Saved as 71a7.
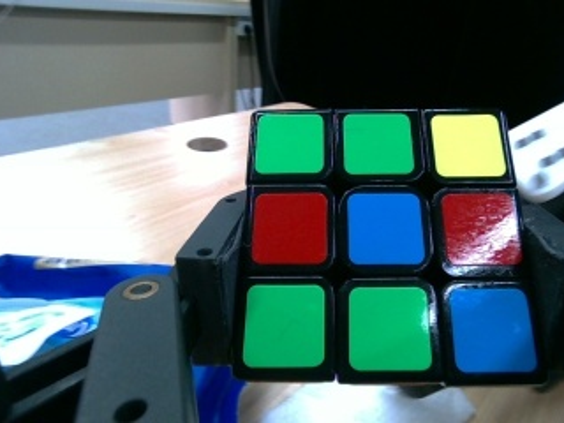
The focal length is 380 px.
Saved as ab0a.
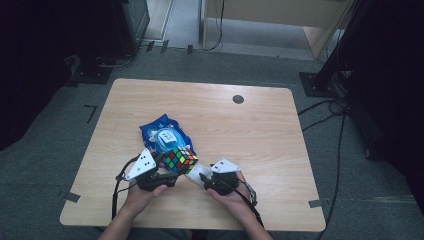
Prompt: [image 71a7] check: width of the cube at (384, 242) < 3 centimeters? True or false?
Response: True.

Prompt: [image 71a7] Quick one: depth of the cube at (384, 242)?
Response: 8.2 centimeters.

